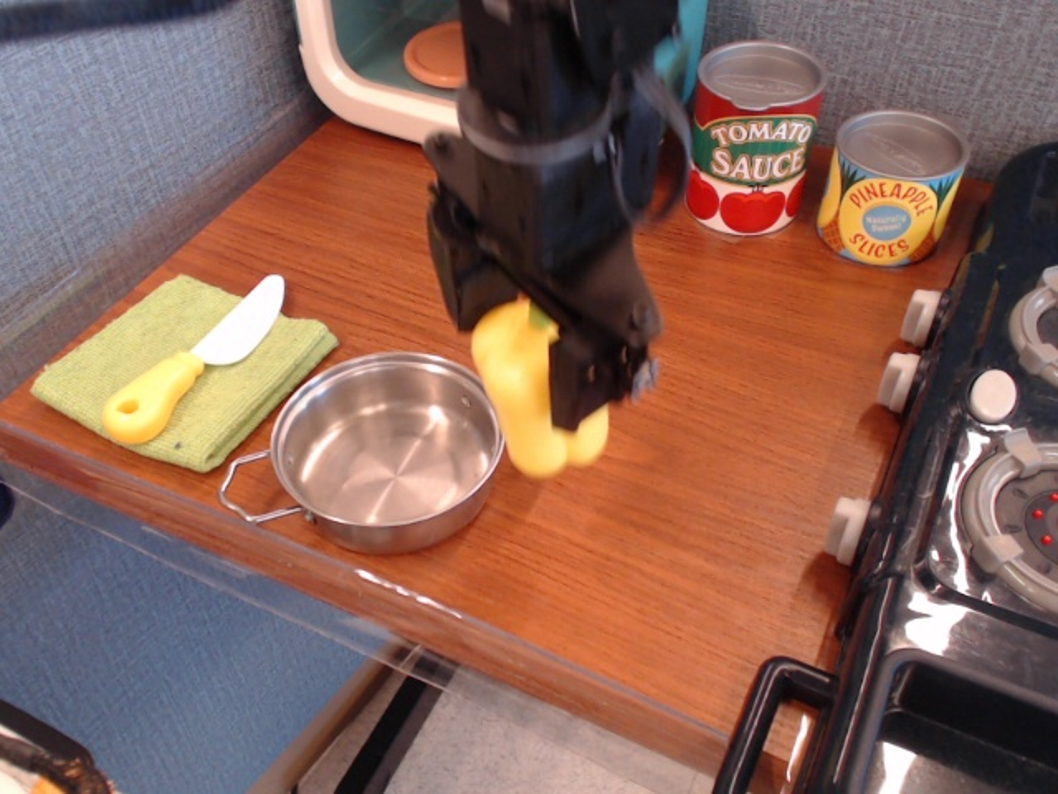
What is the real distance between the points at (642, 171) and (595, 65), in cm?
6.0
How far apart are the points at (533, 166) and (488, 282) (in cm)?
10.0
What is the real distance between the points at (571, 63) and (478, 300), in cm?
12.6
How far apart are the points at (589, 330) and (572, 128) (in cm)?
6.2
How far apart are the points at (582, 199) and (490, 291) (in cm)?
8.3
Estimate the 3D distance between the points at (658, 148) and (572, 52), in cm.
5.7
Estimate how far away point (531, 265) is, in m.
0.283
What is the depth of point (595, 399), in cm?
29.9
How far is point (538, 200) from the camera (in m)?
0.261
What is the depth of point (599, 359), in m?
0.283
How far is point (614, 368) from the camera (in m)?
0.290
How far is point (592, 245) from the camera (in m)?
0.288
